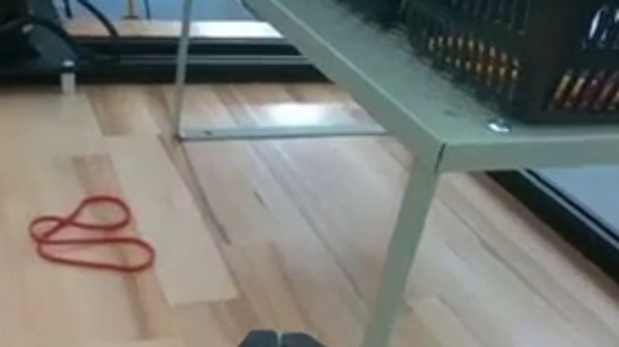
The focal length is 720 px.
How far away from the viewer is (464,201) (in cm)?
55.5

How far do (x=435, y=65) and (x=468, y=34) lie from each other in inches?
1.27

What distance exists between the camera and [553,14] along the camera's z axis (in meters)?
0.25

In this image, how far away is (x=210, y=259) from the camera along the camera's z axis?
429 millimetres

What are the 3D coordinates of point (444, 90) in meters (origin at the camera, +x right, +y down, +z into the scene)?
(0.052, -0.032, 0.300)

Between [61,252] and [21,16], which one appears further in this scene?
[21,16]

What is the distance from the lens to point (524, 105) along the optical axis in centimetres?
27.1

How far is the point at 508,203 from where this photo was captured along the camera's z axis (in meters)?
0.57

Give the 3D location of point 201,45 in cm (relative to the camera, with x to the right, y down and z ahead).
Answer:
(-10.5, -12.2, 69.8)

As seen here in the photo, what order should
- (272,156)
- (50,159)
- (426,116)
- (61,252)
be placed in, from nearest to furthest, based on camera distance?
(426,116), (61,252), (50,159), (272,156)

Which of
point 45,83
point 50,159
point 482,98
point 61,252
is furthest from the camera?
point 45,83

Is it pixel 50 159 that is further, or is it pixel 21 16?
pixel 21 16

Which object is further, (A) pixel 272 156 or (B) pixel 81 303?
(A) pixel 272 156

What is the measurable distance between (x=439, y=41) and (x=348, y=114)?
0.35 meters

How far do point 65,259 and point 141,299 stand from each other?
0.06 meters

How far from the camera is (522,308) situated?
0.45m

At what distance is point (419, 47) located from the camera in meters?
0.33

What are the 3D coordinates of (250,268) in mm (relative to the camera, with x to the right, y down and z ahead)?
(-36, 57, 428)

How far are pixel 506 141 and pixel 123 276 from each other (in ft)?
0.75

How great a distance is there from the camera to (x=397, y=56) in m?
0.33

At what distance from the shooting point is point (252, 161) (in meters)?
0.55

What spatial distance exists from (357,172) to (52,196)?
0.764 feet

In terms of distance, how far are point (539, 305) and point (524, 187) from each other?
13.9 centimetres
